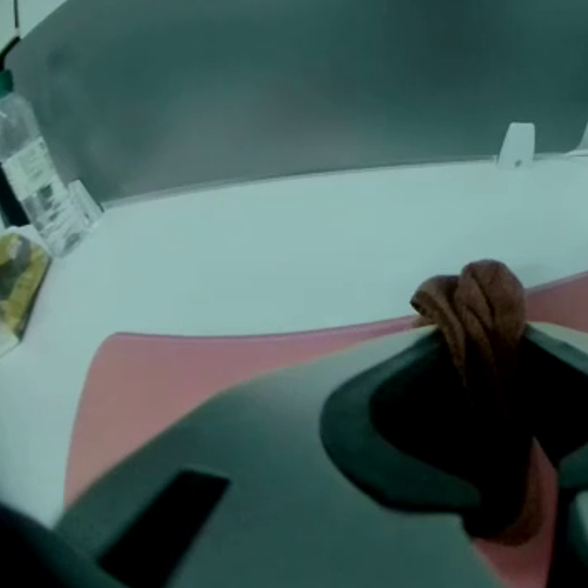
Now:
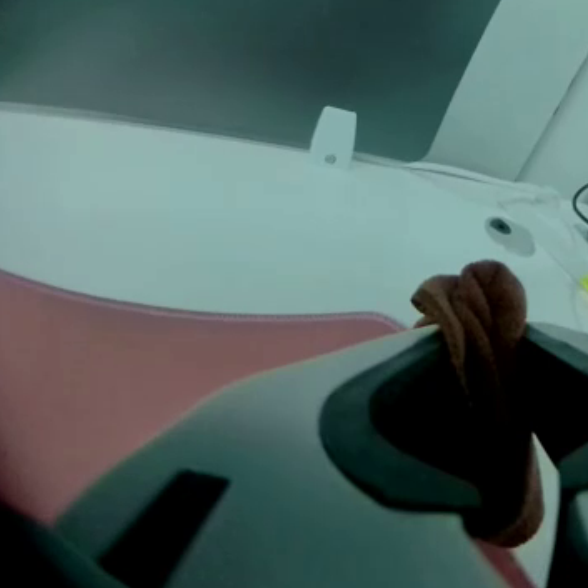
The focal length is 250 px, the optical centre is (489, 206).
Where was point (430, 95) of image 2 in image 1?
[583, 95]
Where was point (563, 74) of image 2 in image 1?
out of view
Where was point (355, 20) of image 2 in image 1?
[528, 49]
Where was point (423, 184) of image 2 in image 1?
[577, 167]
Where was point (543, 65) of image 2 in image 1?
out of view
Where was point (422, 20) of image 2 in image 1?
[573, 38]
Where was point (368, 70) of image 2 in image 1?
[541, 86]
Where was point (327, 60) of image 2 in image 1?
[511, 85]
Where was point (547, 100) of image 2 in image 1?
out of view
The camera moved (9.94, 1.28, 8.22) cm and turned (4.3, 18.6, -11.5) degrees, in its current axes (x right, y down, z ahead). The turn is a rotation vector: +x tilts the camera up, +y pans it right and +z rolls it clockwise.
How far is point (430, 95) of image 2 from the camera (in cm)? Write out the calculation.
In image 1: (583, 95)
Lens distortion: too large to triangulate
Depth ≈ 23.5 cm
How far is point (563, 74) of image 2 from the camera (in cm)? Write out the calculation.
In image 1: out of view, so can't triangulate
Depth ≈ 61.1 cm
